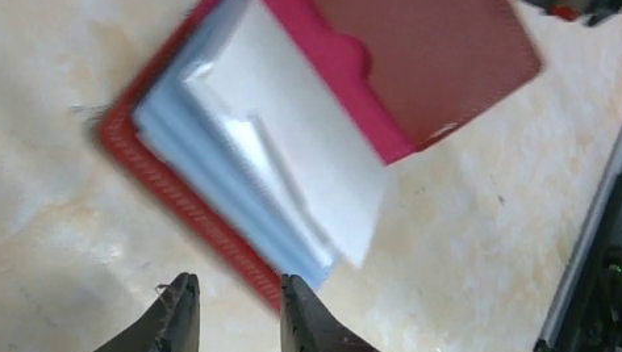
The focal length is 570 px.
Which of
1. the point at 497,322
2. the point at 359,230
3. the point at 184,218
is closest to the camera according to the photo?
the point at 184,218

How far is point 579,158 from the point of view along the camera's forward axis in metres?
0.422

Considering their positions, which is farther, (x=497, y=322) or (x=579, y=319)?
(x=579, y=319)

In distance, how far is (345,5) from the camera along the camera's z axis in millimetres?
217

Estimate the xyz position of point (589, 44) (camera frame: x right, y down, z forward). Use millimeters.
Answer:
(202, -96, 451)

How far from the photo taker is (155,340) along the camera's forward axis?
95 millimetres

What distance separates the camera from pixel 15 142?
0.151 metres

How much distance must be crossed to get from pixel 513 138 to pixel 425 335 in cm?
14.2

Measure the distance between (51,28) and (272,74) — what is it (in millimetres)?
71

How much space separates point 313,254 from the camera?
0.665 feet

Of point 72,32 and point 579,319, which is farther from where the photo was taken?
point 579,319

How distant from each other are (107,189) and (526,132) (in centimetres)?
27.9

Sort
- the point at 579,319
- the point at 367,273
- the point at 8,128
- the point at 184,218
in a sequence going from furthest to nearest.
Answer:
the point at 579,319 > the point at 367,273 > the point at 184,218 > the point at 8,128

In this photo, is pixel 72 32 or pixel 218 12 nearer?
pixel 72 32

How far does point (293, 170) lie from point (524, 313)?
0.709ft

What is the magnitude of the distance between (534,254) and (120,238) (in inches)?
10.78

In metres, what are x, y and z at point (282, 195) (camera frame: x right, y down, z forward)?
(-0.010, 0.007, 0.191)

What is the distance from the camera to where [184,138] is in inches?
6.87

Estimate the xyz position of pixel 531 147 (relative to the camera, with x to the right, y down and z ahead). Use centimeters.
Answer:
(13.4, -1.7, 37.2)

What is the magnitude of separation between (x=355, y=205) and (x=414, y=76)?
0.178ft

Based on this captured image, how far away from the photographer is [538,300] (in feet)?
1.181

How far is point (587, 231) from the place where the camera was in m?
0.419

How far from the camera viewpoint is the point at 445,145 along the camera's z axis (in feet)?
0.998
